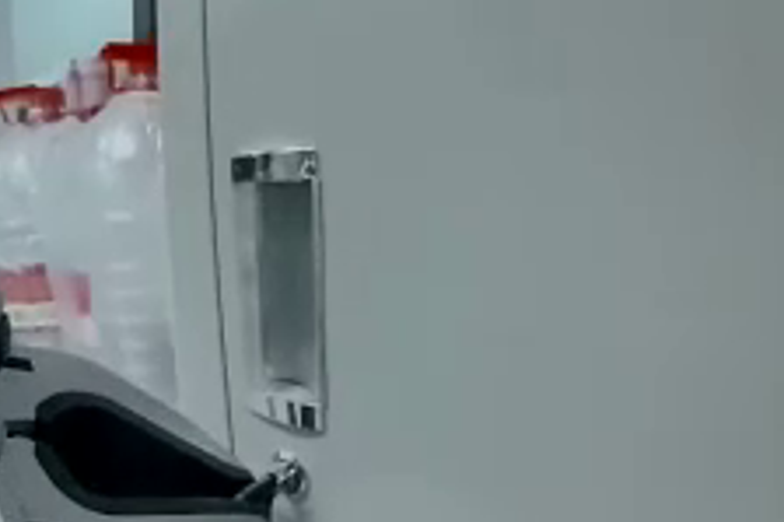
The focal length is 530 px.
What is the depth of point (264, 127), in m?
0.211
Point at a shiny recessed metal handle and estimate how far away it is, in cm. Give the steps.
Location: (271, 183)
Edges: (275, 152), (286, 425)
Span in pixels = sqrt((286 - 275)**2 + (425 - 152)**2) = 273 px
True span ~ 12.1 cm
Depth = focal length * true span / span in pixels = 530 * 12.1 / 273 = 23.5 cm
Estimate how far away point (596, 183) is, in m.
0.145
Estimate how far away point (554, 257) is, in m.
0.158
